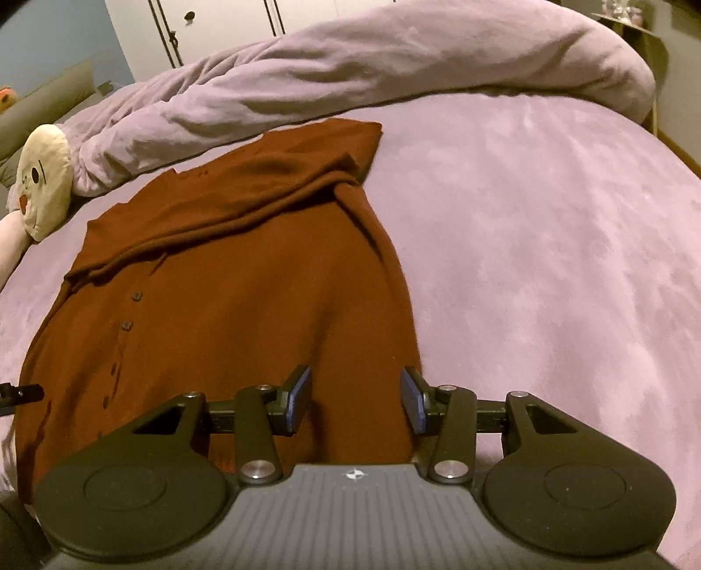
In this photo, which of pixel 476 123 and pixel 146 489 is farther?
pixel 476 123

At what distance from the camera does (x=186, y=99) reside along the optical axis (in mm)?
480

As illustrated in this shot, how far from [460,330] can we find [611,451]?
12.6 cm

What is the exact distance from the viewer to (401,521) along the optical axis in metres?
0.043

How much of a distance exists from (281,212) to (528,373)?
240 mm

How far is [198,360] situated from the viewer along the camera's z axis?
18.2 centimetres

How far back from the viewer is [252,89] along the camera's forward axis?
0.457m

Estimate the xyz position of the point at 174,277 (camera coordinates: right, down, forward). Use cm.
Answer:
(-16.2, -1.7, 25.9)

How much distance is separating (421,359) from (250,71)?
0.573 metres

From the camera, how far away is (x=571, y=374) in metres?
0.141

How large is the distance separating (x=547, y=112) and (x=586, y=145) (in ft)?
0.346

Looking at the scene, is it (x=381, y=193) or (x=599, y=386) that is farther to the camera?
(x=381, y=193)

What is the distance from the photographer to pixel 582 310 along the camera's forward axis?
0.524ft

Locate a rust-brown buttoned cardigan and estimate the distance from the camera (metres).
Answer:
[246,298], 0.210 metres

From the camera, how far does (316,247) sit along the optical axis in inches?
9.29

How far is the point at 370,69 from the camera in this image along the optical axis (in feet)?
1.360

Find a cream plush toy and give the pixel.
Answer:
(44, 184)

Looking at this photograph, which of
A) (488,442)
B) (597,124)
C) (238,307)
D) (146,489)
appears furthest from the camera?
(597,124)

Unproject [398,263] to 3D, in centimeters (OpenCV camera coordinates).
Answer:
(2.7, -2.1, 20.5)

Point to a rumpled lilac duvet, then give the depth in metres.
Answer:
(373,65), 0.411 metres
